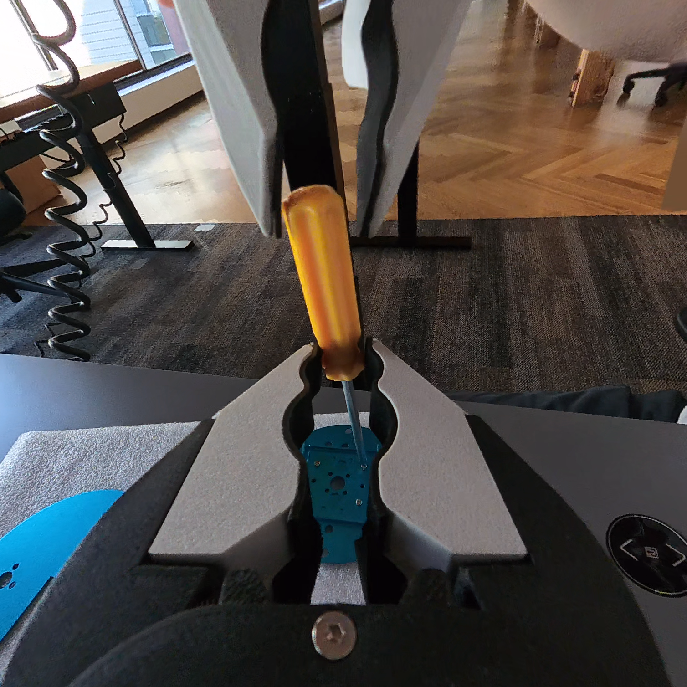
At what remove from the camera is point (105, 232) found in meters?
2.371

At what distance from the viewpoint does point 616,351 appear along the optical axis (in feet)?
3.759

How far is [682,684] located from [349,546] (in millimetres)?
136

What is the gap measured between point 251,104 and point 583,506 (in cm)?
21.4

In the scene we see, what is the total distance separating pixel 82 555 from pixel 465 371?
1188mm

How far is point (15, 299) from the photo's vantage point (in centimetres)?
173.7

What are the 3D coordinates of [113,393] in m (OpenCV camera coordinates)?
(-0.180, 0.041, 0.284)

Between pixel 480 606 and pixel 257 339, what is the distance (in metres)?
1.400

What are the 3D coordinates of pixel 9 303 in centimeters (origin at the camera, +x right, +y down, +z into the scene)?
(-165.9, -18.0, 185.9)

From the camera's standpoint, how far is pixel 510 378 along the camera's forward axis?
1119mm

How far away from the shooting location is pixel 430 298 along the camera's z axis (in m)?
1.456

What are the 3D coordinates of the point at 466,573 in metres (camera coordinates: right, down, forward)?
(0.020, 0.039, 0.057)

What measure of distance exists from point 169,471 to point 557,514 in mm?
80

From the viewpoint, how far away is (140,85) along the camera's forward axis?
425.9 centimetres

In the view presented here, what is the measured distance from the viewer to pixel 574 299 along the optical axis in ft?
4.418

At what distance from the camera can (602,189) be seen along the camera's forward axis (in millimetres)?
1910

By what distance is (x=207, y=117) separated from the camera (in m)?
4.258

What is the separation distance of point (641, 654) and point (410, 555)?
0.113ft
